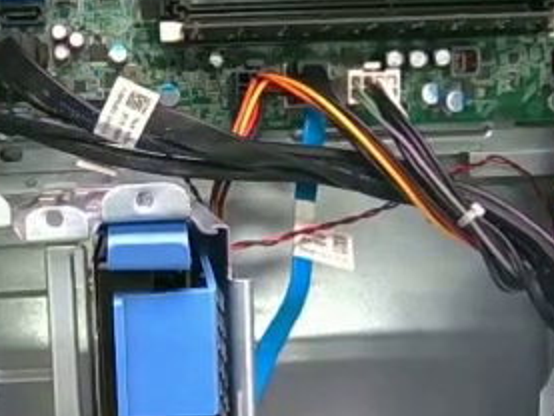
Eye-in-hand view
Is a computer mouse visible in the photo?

No, there isn't one.

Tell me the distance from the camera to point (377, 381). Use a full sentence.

Point (377, 381) has a depth from the camera of 33.8 cm.

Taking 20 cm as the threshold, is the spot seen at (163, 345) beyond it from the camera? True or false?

false

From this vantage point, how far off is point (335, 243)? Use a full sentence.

The picture puts point (335, 243) at a depth of 26.7 cm.

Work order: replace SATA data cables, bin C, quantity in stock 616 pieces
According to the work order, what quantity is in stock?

616 pieces

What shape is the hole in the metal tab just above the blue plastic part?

The hole is round.

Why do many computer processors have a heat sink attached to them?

A heat sink draws heat away from the processor so it doesn't overheat.

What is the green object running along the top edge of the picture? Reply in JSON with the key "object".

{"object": "circuit board"}

